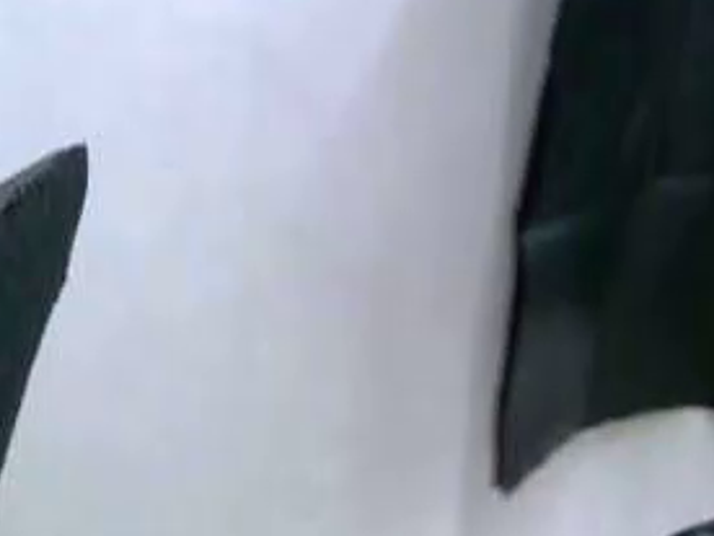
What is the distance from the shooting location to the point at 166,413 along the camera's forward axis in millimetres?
511

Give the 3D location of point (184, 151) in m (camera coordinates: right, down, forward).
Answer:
(-0.094, -0.048, 0.458)

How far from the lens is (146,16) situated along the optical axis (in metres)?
0.43

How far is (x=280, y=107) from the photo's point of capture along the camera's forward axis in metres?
0.45

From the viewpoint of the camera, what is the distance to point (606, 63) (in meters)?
0.40

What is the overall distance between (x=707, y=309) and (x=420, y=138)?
18.9 cm

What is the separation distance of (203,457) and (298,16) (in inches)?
8.46

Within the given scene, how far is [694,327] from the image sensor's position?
49.9 centimetres

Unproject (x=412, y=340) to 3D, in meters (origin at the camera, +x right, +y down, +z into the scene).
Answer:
(0.034, 0.032, 0.505)

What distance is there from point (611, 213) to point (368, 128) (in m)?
0.14

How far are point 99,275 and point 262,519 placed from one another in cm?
15.7

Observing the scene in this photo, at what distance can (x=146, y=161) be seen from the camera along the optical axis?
45.8cm

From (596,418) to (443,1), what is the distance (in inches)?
8.12

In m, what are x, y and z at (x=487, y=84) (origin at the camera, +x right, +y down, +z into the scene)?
(0.072, -0.076, 0.455)

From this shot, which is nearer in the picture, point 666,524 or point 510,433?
point 510,433

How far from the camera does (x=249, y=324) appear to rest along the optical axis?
49.5cm

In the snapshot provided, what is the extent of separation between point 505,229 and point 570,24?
13.3 cm

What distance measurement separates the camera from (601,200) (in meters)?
0.43

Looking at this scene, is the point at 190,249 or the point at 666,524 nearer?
the point at 190,249

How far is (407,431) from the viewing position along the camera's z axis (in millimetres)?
525
